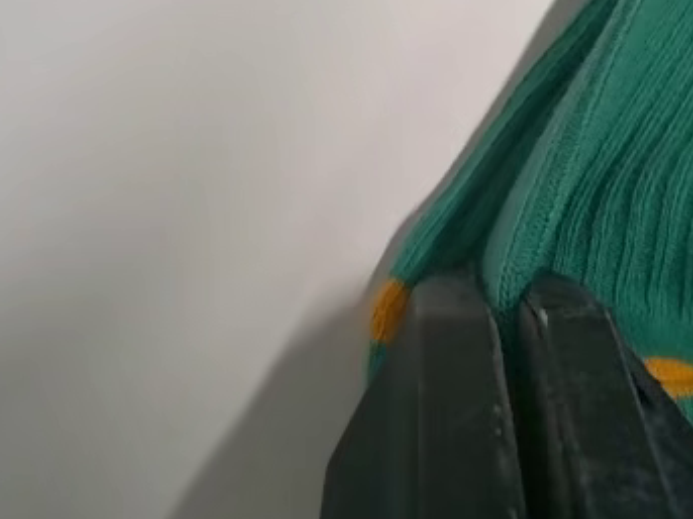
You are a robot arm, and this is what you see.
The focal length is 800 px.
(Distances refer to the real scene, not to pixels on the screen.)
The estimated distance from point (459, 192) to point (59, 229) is 0.053 m.
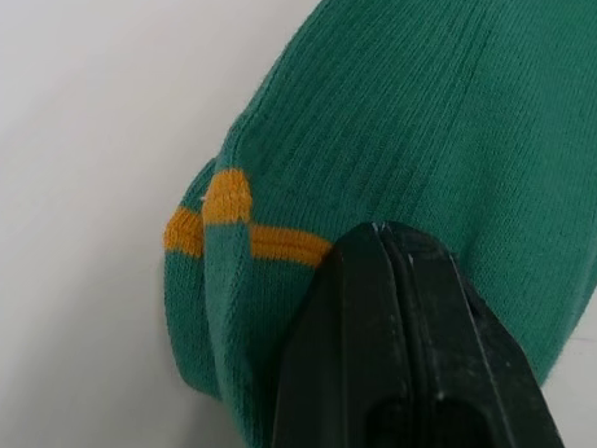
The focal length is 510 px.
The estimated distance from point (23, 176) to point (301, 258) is 0.076 m.
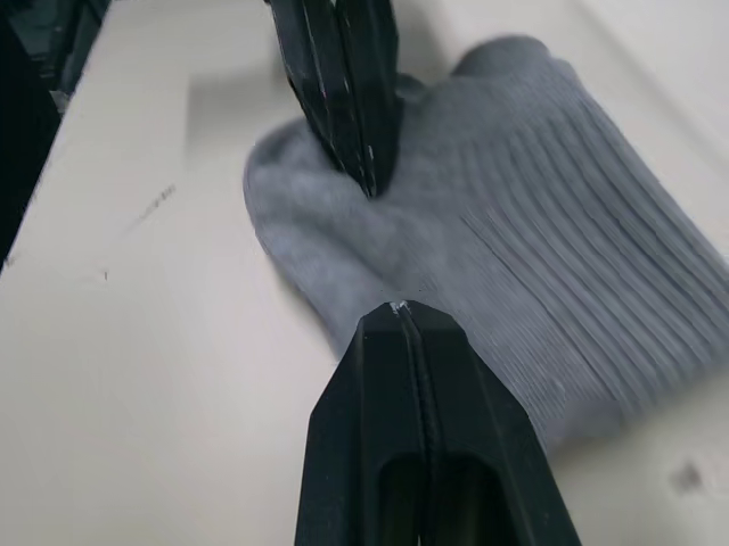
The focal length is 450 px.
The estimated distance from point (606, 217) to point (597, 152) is 0.019 m.
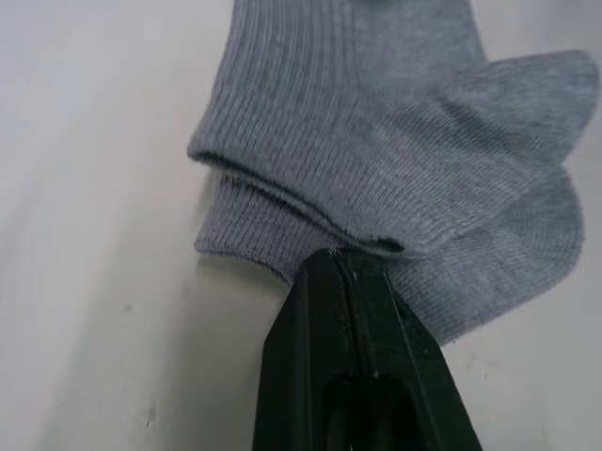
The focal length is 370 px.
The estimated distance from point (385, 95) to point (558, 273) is 0.070 m.
